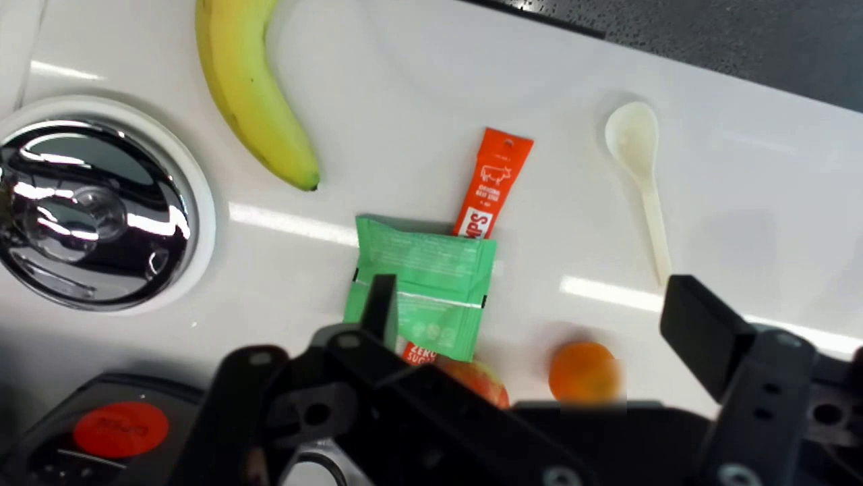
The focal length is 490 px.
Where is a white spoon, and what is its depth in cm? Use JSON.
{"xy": [640, 162], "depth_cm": 34.7}
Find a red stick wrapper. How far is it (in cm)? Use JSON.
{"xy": [495, 178], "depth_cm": 34.2}
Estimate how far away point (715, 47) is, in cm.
115.8
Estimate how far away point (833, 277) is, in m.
0.39
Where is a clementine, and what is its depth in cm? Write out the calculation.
Position in the image: (582, 370)
Edges: (550, 368), (619, 376)
Size in the image = √((619 - 550)² + (376 - 368)²) = 69 px
Real size ≈ 5.0 cm
Distance from the camera = focal length · real size / size in the image = 490 · 5.0 / 69 = 35.5 cm
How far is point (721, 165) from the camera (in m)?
0.36
